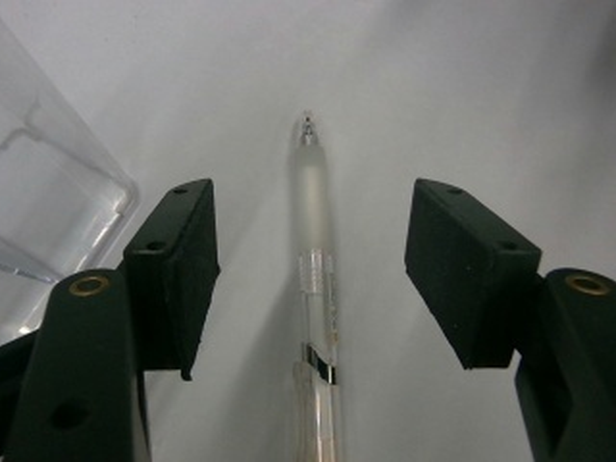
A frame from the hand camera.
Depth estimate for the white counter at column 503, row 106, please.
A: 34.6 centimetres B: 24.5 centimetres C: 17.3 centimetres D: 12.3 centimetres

C

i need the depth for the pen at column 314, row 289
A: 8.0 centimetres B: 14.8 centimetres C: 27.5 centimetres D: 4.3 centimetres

B

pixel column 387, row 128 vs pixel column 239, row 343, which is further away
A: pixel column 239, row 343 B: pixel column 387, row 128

B

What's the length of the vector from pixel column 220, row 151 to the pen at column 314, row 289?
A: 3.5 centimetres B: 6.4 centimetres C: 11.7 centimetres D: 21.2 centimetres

B

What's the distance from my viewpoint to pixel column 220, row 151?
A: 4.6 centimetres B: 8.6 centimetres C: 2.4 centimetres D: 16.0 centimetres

D

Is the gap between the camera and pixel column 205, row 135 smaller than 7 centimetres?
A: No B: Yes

A

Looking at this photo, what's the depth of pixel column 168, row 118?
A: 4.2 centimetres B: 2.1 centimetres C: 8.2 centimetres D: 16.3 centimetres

D

